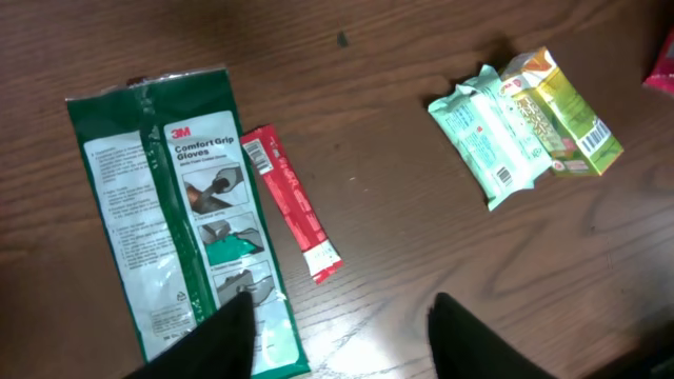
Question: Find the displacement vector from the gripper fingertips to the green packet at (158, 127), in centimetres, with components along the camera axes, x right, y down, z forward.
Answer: (-16.0, -8.9, 20.7)

